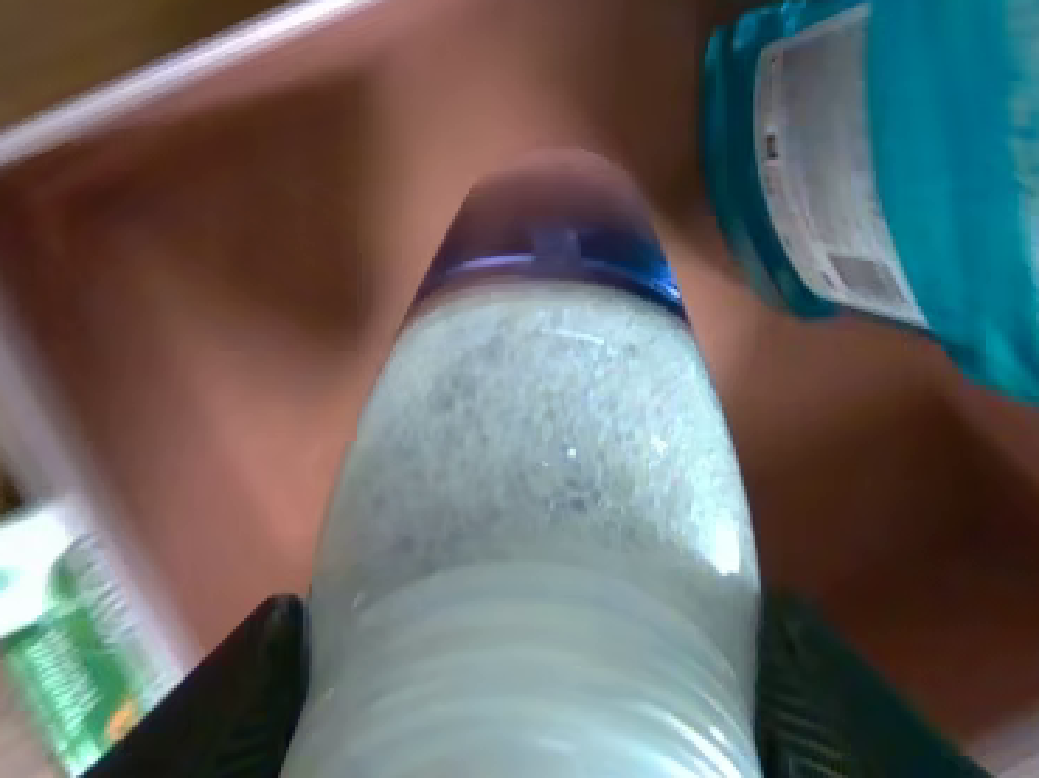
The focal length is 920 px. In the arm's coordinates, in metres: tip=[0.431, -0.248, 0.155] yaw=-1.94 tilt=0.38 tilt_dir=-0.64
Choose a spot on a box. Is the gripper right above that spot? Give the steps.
Box: pixel (164, 248)
Going straight down, the gripper lands at: (532, 642)
Gap right in the picture ≈ -0.081 m
Gap up in the picture ≈ 0.038 m
Picture right, in the arm's axes = (cos(yaw), sin(yaw)) = (cos(-1.94), sin(-1.94)) = (-0.361, -0.933)
Picture up, in the arm's axes = (-sin(yaw), cos(yaw)) = (0.933, -0.361)
Move = gap right · picture right + gap up · picture up = -0.081 · (-0.361, -0.933) + 0.038 · (0.933, -0.361) = (0.065, 0.062) m
Target = tip + move = (0.431, -0.248) + (0.065, 0.062) = (0.496, -0.186) m
Length of the move = √(0.065² + 0.062²) = 0.090 m
Lined up (within 0.02 m)? 0.090 ≥ 0.02, so no
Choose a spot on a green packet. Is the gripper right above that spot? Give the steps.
Green packet: pixel (26, 582)
Going straight down, the gripper lands at: (532, 642)
Gap right in the picture ≈ -0.111 m
Gap up in the picture ≈ -0.043 m (measured in the arm's xy plane; from this camera angle, the point appears above the landing spot)
Picture right, in the arm's axes = (cos(yaw), sin(yaw)) = (cos(-1.94), sin(-1.94)) = (-0.361, -0.933)
Picture up, in the arm's axes = (-sin(yaw), cos(yaw)) = (0.933, -0.361)
Move = gap right · picture right + gap up · picture up = -0.111 · (-0.361, -0.933) + (-0.043) · (0.933, -0.361) = (0.000, 0.119) m
Target = tip + move = (0.431, -0.248) + (0.000, 0.119) = (0.431, -0.129) m
Length of the move = √(0.000² + 0.119²) = 0.119 m
Lined up (within 0.02 m)? 0.119 ≥ 0.02, so no
